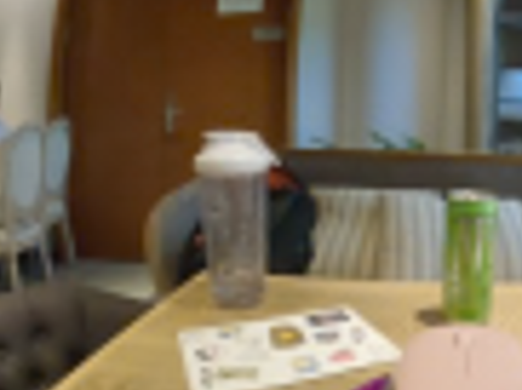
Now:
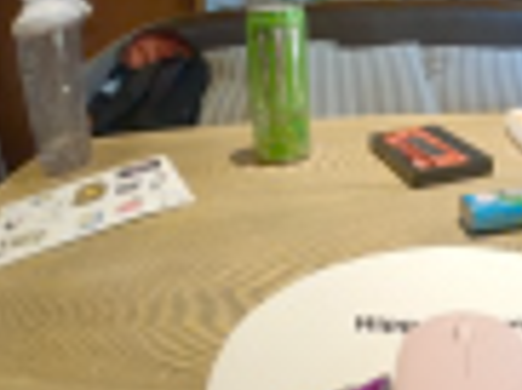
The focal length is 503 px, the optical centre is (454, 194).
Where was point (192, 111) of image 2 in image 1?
[305, 248]
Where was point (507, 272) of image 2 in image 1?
out of view
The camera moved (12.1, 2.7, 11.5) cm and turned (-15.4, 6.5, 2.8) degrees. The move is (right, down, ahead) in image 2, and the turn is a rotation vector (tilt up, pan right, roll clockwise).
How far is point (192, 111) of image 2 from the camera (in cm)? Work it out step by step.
In image 1: (305, 248)
Lens distortion: too large to triangulate
Depth by eye ≈ 121.4 cm
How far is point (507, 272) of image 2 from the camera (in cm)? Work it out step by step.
In image 1: out of view, so can't triangulate
Depth by eye ≈ 30.1 cm
